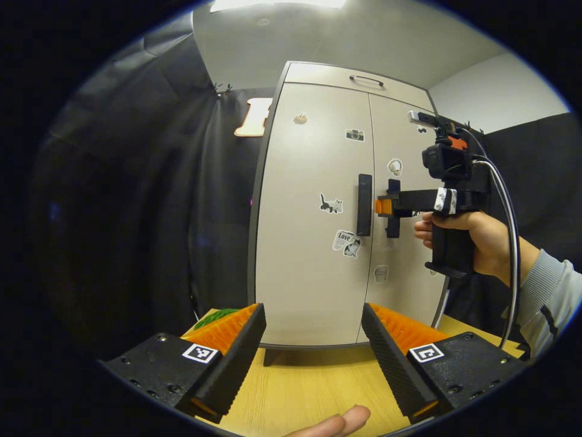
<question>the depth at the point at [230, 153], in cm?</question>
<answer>The camera is 81.7 cm from the point at [230, 153].</answer>
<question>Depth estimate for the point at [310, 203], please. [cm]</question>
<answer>39.4 cm or so.</answer>
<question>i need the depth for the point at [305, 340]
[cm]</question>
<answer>I'd say 38.5 cm.</answer>
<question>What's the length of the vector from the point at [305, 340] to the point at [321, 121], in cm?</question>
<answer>It comes to 60.2 cm.</answer>
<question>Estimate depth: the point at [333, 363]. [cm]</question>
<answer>41.3 cm.</answer>
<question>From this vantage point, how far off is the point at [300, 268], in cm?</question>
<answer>Around 38.9 cm.</answer>
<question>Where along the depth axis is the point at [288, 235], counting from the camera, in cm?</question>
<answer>I'd say 39.0 cm.</answer>
